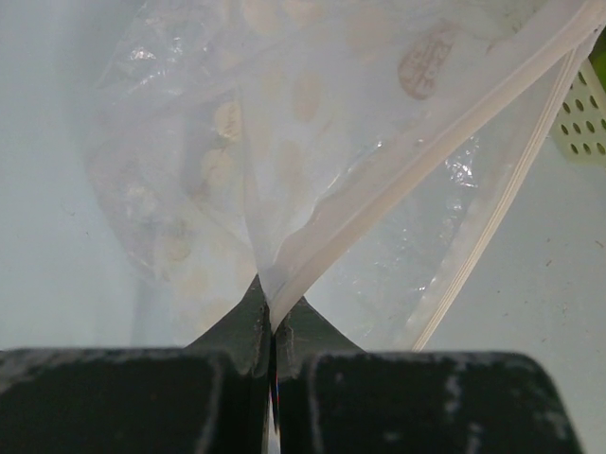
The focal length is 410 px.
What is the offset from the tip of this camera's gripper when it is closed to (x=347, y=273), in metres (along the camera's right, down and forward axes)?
(0.045, 0.019, 0.185)

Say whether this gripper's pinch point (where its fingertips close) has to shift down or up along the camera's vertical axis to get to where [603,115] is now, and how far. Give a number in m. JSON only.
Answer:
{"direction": "up", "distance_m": 0.078}

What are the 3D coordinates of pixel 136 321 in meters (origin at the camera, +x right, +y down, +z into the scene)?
(-0.150, 0.085, 0.357)

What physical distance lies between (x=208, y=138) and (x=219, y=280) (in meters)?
0.12

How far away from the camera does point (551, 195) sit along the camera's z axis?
31.3 centimetres

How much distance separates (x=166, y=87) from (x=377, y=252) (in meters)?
0.22

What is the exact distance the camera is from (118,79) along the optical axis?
0.33 meters

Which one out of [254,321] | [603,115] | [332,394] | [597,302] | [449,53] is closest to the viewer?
[332,394]

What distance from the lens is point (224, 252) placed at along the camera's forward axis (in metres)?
0.34

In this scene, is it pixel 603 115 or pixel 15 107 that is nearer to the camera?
pixel 603 115

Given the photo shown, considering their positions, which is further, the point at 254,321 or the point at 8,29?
the point at 8,29

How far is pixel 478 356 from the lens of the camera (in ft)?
0.12

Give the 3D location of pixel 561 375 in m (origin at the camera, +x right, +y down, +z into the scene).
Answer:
(0.206, 0.119, 0.334)

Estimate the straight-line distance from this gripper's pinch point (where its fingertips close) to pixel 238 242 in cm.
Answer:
18.6

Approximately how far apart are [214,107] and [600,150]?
0.26m

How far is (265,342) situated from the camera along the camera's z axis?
0.09 metres

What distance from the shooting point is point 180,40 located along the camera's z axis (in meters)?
0.32

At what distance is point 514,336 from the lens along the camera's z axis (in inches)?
13.07

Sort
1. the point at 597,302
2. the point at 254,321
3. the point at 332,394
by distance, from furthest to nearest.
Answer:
the point at 597,302 → the point at 254,321 → the point at 332,394

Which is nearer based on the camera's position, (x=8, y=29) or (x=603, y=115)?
(x=603, y=115)

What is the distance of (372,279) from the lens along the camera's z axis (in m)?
0.34

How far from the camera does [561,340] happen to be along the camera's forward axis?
0.33 meters

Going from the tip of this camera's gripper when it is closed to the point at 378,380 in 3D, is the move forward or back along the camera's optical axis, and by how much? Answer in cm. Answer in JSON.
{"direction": "back", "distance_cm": 11.6}

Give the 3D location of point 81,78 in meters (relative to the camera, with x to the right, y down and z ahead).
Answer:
(-0.185, -0.124, 0.328)

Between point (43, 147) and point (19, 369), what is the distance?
377mm

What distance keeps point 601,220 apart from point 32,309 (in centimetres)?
48.4

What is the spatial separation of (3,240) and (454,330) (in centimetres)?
40.4
